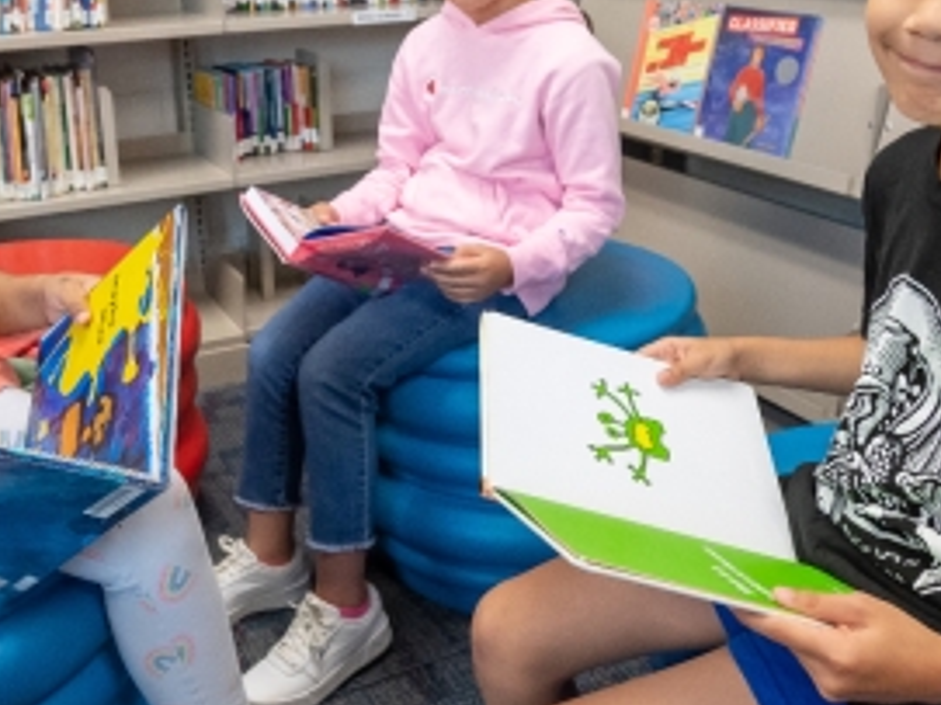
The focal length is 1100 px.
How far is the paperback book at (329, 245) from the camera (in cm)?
159.3
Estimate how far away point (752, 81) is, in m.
2.25
